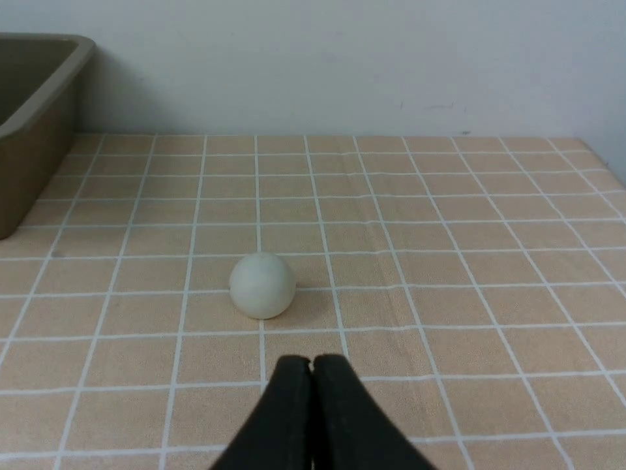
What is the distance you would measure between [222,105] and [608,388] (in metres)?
0.40

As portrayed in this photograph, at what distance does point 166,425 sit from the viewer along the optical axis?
286 mm

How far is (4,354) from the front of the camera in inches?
12.69

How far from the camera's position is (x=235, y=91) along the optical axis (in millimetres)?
554

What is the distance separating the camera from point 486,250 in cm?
42.5

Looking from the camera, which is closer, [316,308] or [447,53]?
[316,308]

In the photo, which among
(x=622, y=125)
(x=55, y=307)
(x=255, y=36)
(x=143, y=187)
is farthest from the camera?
(x=622, y=125)

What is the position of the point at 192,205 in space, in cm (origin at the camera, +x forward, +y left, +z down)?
(46.5, 9.5, -2.3)

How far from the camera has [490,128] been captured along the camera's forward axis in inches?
23.35

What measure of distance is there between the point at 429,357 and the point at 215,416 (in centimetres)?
12.3

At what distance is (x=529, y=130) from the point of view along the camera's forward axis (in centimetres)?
59.6

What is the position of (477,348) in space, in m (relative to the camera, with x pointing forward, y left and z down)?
(0.341, -0.094, 0.065)

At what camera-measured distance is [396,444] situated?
0.267 ft

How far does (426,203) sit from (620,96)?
0.25 metres

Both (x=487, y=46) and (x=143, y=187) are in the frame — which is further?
(x=487, y=46)

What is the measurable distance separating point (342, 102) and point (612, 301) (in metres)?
0.30

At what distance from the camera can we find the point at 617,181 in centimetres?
52.2

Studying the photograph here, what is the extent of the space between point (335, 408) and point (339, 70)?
1.613 feet

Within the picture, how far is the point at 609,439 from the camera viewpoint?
291mm

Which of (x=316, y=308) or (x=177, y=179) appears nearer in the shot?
(x=316, y=308)

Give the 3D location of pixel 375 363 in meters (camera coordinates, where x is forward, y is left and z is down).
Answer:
(0.327, -0.035, 0.071)

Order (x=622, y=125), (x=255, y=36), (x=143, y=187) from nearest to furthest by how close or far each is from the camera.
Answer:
(x=143, y=187) → (x=255, y=36) → (x=622, y=125)

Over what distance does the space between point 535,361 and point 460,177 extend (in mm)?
222
